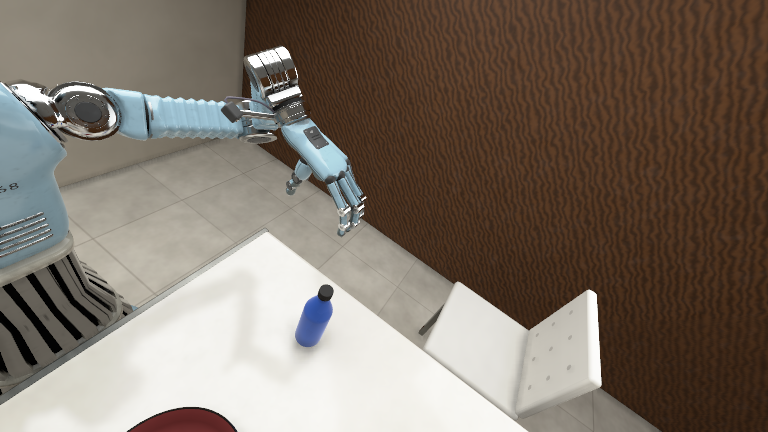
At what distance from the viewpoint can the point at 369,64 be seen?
170.3 cm

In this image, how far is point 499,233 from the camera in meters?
1.797

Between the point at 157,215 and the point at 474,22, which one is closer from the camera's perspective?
the point at 474,22

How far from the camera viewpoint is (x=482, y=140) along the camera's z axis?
1.598 meters

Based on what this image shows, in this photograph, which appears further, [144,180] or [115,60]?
[144,180]

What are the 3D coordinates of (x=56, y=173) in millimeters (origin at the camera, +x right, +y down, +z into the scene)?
(-1688, -219, 1589)

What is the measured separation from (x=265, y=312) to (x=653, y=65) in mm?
1603

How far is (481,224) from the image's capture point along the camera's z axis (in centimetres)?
182.7

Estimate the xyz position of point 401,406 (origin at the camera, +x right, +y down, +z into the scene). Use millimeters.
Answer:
(43, 473, 766)

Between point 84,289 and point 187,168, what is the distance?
58.80 inches

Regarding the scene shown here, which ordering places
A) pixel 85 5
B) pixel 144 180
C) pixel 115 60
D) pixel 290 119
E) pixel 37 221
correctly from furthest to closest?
pixel 144 180 → pixel 115 60 → pixel 85 5 → pixel 37 221 → pixel 290 119

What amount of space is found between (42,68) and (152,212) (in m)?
0.756

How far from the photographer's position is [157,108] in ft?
1.982

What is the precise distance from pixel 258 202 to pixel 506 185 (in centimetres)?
154.9

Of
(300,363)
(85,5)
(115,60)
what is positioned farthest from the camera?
(115,60)

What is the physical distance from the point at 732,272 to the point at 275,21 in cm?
265.0

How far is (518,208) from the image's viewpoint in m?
1.673

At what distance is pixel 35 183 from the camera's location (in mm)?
516

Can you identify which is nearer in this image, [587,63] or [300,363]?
[300,363]

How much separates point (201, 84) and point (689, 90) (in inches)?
97.71

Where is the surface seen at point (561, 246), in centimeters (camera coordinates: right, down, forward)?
(95.3, 16.4, 165.6)

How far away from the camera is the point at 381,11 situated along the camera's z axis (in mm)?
1544

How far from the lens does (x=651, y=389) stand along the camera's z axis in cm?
179.0
